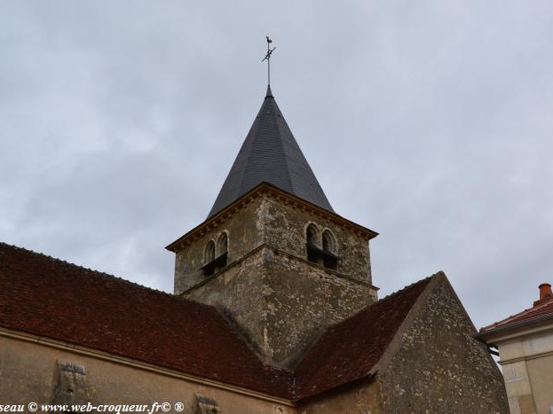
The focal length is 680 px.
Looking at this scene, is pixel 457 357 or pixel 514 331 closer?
pixel 514 331

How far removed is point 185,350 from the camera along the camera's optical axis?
1511 cm

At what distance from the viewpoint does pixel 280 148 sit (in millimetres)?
22955

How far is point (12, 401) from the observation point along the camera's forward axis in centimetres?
1173

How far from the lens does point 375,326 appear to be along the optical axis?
16.3 meters

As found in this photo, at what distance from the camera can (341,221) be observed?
2116cm

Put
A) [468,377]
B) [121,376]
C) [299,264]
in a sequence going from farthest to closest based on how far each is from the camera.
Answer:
[299,264]
[468,377]
[121,376]

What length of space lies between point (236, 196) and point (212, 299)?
3295mm

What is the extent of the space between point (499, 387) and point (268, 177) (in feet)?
30.2

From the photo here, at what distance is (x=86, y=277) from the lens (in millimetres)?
16467

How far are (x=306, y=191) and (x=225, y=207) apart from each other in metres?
2.77

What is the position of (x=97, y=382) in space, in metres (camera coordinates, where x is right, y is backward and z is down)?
(-3.39, -12.86, 3.33)

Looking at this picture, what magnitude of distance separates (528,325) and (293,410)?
21.8 feet

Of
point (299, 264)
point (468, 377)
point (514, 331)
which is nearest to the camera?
point (514, 331)

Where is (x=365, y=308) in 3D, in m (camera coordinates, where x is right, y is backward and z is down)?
(2.44, -18.69, 2.78)

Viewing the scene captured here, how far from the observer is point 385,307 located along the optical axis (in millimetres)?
17145

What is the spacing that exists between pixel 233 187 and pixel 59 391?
10768 millimetres

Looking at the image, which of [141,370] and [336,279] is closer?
[141,370]

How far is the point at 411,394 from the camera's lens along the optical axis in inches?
563

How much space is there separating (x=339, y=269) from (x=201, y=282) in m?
4.18

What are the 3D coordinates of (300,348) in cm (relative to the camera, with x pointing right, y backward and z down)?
(63, -1791, 374)

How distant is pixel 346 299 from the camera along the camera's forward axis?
19.9 m

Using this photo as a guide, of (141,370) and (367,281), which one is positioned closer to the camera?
(141,370)
